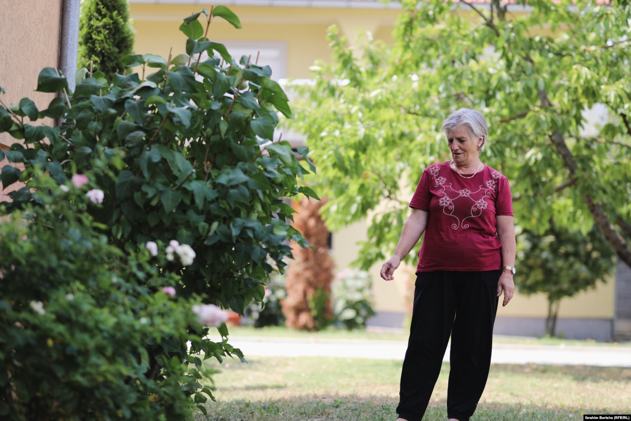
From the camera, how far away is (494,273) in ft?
21.5

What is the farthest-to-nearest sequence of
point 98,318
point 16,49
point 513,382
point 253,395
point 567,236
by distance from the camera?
point 567,236 > point 513,382 > point 253,395 > point 16,49 > point 98,318

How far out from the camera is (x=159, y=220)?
5109 millimetres

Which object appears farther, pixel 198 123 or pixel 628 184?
pixel 628 184

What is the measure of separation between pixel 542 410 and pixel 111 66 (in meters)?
4.03

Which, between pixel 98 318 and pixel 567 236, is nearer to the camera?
pixel 98 318

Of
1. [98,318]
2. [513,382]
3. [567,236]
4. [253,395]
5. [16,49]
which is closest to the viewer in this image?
[98,318]

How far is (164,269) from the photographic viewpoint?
5.68 metres

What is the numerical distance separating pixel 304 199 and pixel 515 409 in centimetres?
1417

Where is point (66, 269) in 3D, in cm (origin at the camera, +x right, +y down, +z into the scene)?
(-80, 19, 407)

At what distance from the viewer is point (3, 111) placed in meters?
5.31

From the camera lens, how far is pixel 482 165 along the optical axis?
6.85 m

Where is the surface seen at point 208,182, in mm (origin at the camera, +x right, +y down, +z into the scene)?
(-441, -115, 5215)

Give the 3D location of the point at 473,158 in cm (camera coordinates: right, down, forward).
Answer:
(84, -28, 673)

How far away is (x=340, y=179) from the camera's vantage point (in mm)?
12961

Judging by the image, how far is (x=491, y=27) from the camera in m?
12.5

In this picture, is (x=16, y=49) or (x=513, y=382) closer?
(x=16, y=49)

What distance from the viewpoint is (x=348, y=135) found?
11.8 meters

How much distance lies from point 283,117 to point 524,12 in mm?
10745

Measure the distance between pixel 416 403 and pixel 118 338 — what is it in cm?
285

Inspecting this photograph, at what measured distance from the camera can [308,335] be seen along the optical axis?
21.3 meters

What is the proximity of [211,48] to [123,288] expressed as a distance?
1.53 meters

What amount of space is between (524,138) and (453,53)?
1155mm
